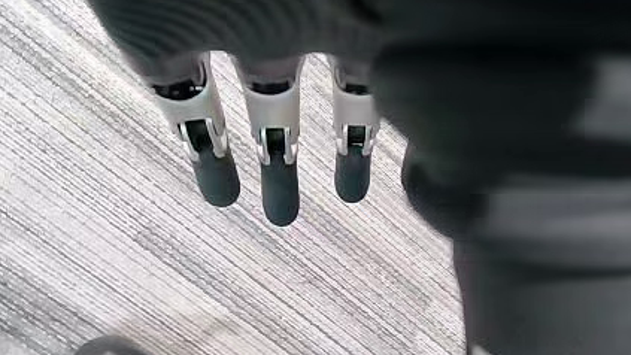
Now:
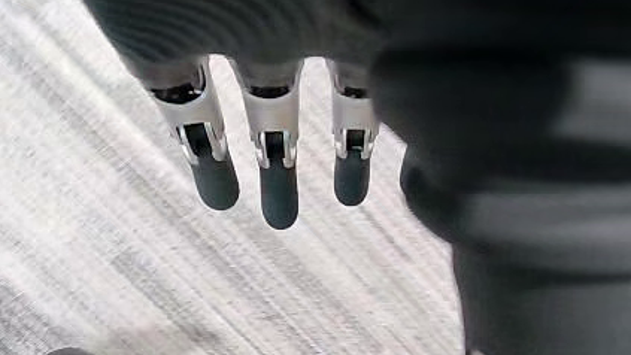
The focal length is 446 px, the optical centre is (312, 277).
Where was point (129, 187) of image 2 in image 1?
[138, 154]
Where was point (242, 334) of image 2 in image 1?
[284, 302]
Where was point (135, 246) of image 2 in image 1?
[156, 219]
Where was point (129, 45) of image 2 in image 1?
on the gripper
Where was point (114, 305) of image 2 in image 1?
[144, 285]
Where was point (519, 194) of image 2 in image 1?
on the gripper
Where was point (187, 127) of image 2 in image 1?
on the gripper
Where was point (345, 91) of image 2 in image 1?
on the gripper
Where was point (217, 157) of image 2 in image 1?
on the gripper
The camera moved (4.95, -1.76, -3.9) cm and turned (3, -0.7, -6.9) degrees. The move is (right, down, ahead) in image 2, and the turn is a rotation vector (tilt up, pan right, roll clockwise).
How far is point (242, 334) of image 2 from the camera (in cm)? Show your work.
In image 1: (284, 302)
Lens distortion: small
Corrected for the turn = (284, 302) rotated by (-3, 0.7, 6.9) degrees = (285, 322)
Disparity in x = 285 - 242 = 43 px
Pixels from centre = 285 - 312 = -27 px
Depth = (focal length · move right - pixels from centre · move ahead) / disparity = (446 · 4.95 - (-27) · (-3.9)) / 43 = (2207.7 - 105.3) / 43 = 2102.4 / 43 = 48.9 cm
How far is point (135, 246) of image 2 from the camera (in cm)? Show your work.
In image 1: (156, 219)
Lens distortion: small
Corrected for the turn = (156, 219) rotated by (-3, 0.7, 6.9) degrees = (170, 225)
Disparity in x = 170 - 135 = 35 px
Pixels from centre = 170 - 312 = -142 px
Depth = (focal length · move right - pixels from centre · move ahead) / disparity = (446 · 4.95 - (-142) · (-3.9)) / 35 = (2207.7 - 553.8) / 35 = 1653.9 / 35 = 47.3 cm
